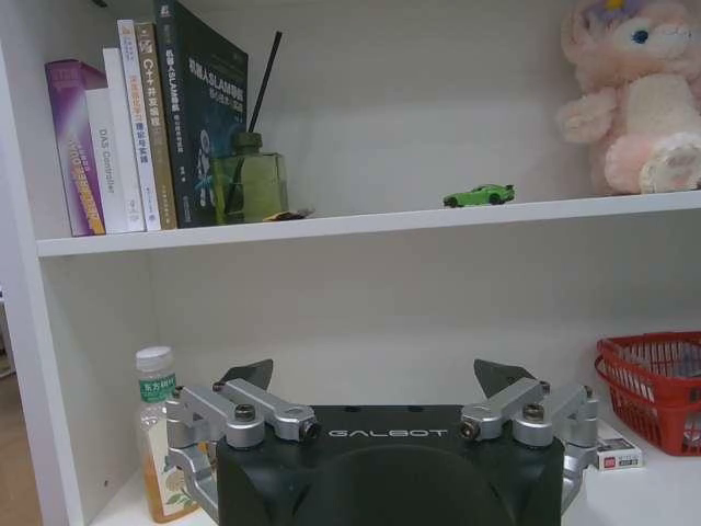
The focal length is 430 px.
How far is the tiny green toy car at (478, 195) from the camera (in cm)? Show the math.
Actual size ≈ 8.0 cm
Endpoints: (443, 198), (513, 193)
Size in pixels = √((513 − 443)² + (198 − 193)²) = 70 px
Distance = focal length × actual size / size in pixels = 430 × 8.0 / 70 = 49.1 cm
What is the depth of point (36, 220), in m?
0.468
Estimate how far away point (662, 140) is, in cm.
46.0
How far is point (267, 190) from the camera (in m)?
0.561
